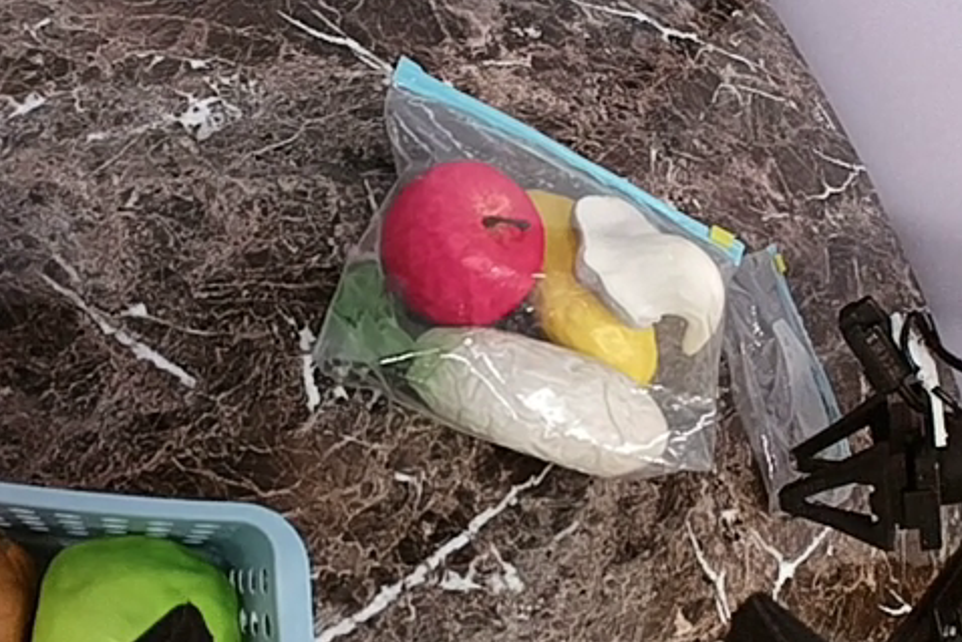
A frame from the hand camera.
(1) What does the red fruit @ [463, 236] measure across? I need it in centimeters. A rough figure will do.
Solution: about 7 centimeters
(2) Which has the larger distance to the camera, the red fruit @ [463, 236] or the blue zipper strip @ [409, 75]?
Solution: the blue zipper strip
